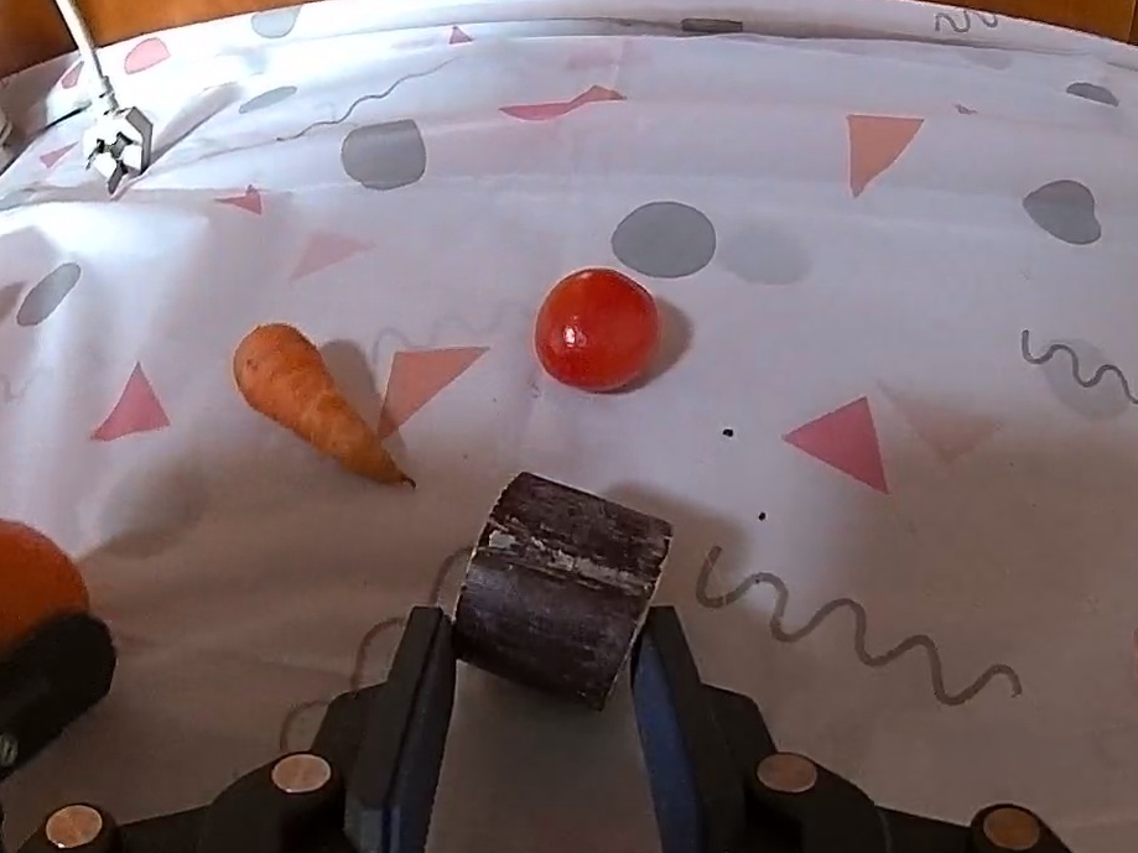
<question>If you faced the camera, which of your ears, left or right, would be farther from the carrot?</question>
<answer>left</answer>
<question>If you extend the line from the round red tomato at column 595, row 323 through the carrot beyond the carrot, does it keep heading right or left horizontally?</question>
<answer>left</answer>
